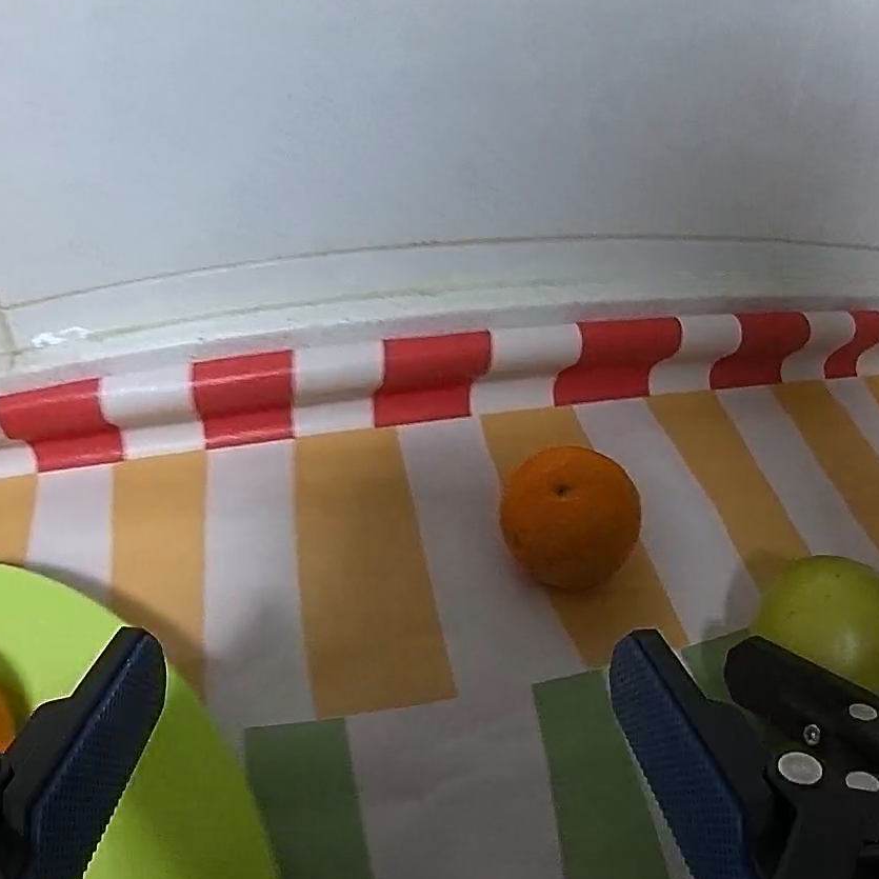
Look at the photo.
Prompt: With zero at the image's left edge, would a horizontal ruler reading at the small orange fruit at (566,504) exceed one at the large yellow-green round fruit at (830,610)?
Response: No.

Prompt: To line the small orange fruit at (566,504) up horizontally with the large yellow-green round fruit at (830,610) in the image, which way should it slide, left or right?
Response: Right.

